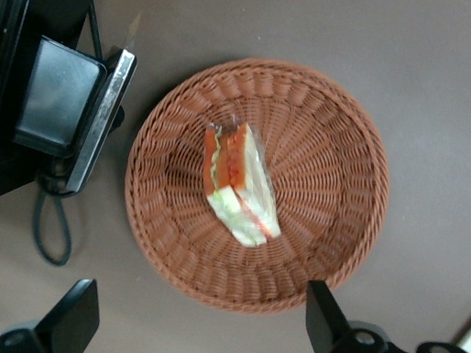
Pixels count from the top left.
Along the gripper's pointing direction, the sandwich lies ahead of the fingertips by 0.16 m.
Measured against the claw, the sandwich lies right.
